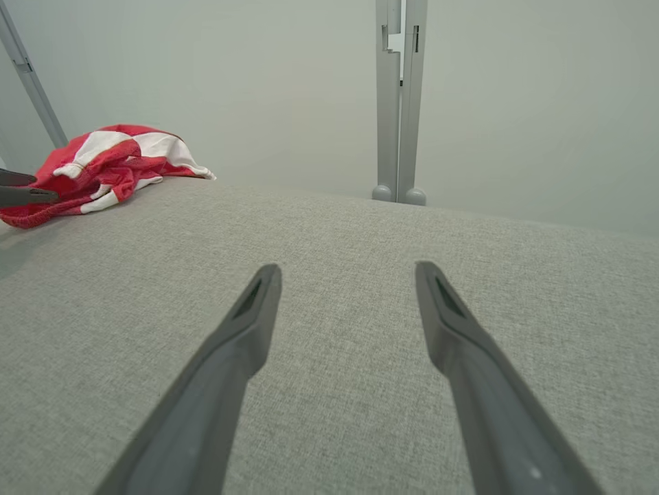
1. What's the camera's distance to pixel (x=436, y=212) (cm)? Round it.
32 centimeters
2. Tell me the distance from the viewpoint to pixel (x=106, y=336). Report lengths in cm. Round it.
21 centimeters
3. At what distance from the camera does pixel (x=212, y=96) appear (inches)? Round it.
28 inches
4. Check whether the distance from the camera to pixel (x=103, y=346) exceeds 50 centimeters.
No
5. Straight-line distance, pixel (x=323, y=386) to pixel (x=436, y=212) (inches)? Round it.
8 inches
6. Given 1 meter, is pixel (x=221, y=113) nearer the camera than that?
Yes
